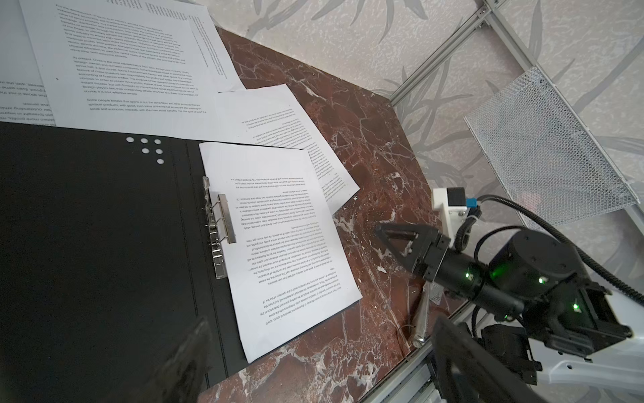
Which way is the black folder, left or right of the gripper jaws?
Left.

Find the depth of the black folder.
About 23.2 cm.

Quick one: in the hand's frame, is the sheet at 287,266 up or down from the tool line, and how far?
15.7 cm down.

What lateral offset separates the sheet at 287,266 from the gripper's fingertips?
4.9 cm left.

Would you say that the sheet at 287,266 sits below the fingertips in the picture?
No.

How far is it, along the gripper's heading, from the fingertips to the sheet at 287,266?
About 21.4 cm.

